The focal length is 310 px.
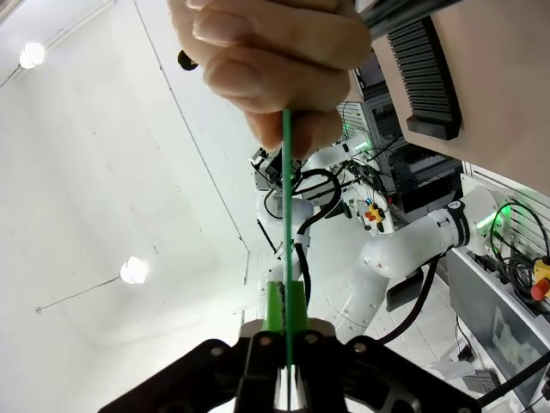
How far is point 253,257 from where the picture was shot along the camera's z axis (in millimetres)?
5404

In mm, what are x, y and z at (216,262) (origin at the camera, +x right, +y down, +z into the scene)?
(-1101, 906, 5546)

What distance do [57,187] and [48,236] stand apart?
886 millimetres

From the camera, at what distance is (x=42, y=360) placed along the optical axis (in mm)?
3322

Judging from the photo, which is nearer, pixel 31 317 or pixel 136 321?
pixel 31 317

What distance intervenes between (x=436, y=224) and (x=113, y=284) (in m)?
6.04

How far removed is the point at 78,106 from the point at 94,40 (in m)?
1.11

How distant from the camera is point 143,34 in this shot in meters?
3.94

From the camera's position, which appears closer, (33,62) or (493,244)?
(493,244)

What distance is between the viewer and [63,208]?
183.32 inches

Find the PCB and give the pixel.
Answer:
(285, 207)

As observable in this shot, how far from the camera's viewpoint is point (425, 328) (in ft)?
8.75

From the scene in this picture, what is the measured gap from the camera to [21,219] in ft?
13.12

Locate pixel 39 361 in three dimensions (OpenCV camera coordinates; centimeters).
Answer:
(-355.1, 222.1, 326.0)

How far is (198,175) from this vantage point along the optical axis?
4935 mm

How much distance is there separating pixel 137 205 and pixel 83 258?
5.156ft

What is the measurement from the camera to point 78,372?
3.80 metres

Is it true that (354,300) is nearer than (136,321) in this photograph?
Yes
